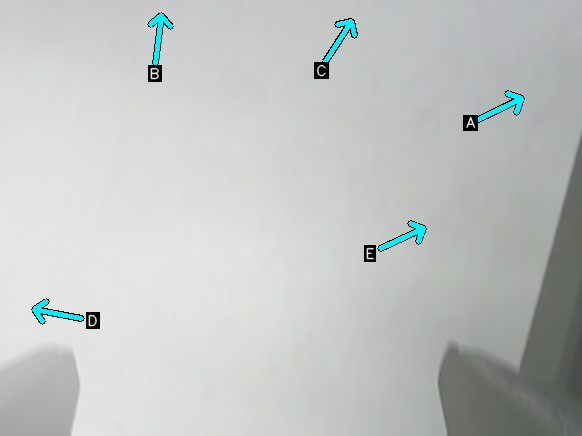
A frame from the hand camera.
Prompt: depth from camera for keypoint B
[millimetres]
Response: 436 mm.

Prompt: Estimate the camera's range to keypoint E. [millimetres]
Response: 381 mm.

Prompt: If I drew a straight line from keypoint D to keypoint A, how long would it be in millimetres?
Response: 324 mm.

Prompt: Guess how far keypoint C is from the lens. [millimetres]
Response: 422 mm.

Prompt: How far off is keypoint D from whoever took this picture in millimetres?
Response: 389 mm.

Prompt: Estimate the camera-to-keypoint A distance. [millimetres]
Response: 398 mm.

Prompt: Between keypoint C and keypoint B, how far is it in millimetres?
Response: 127 mm.

